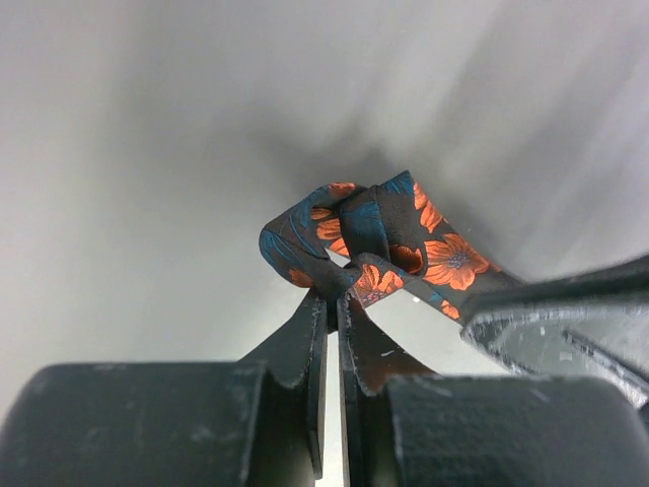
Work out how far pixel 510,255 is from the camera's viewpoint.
Close to 239 millimetres.
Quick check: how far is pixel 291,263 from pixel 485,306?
Roughly 78 millimetres.
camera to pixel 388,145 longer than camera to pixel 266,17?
Yep
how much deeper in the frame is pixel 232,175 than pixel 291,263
By about 39 millimetres.
